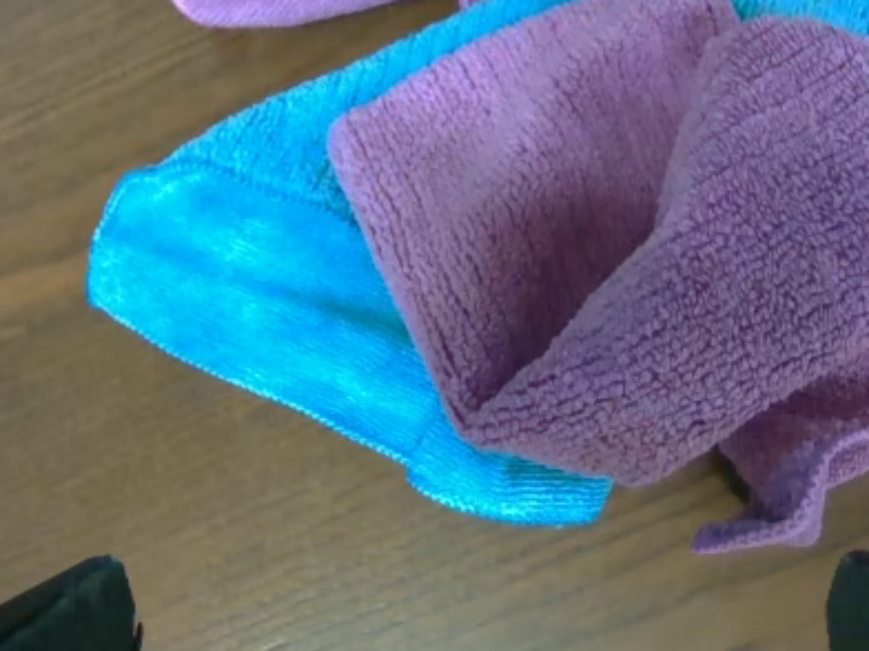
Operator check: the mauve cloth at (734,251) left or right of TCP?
right
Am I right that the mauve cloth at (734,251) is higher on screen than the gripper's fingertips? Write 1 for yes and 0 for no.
1
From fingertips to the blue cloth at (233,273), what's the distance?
approximately 178 millimeters
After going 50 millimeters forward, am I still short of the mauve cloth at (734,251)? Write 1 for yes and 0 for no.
1
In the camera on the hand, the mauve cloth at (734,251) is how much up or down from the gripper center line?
up by 29 millimeters
